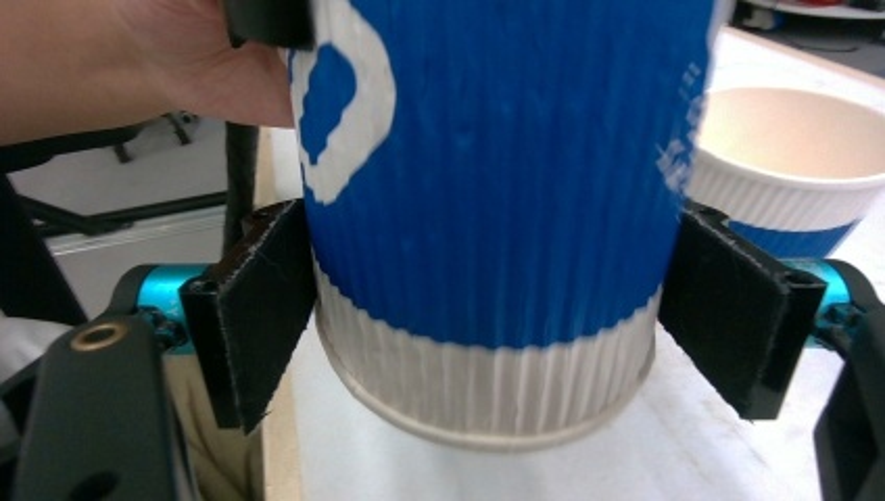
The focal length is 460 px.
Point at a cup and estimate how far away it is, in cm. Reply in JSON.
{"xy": [495, 115], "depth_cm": 6.0}
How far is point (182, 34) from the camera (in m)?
0.159
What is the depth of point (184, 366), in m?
0.318
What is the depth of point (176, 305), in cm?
7.8
